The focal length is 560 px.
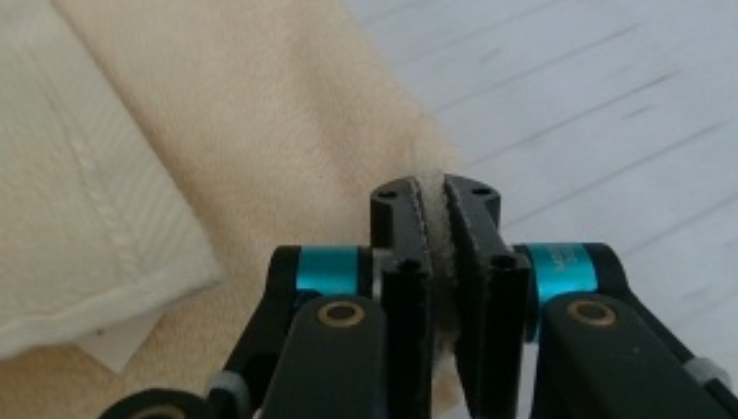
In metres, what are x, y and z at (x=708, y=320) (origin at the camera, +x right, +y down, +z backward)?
(0.080, 0.026, -0.129)

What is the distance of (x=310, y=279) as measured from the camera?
85mm

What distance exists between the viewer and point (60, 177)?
0.126 meters

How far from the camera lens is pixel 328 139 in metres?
0.140

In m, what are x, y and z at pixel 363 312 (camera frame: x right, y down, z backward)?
(-0.001, 0.013, -0.070)

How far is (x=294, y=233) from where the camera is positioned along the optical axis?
124 millimetres

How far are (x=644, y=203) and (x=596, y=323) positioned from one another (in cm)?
8.7

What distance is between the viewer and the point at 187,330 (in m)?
0.110

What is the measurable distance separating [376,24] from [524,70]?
47 mm

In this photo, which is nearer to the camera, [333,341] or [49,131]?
[333,341]

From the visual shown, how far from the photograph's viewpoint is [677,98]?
156 mm

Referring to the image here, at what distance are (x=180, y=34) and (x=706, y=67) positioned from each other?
155 mm

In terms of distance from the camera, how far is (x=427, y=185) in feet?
0.388

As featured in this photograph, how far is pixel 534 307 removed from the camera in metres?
0.081

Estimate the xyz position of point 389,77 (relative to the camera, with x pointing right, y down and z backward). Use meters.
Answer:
(0.006, -0.037, -0.156)

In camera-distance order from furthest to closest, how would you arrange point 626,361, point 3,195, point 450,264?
point 3,195
point 450,264
point 626,361

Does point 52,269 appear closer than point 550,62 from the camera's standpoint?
Yes

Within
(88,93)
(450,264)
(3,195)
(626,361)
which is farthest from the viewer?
(88,93)

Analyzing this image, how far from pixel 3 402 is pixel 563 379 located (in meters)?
0.096

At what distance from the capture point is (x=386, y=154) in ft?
0.435

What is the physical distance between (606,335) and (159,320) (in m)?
0.083

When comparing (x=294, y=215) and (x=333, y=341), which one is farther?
(x=294, y=215)

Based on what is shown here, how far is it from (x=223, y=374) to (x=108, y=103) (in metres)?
0.104
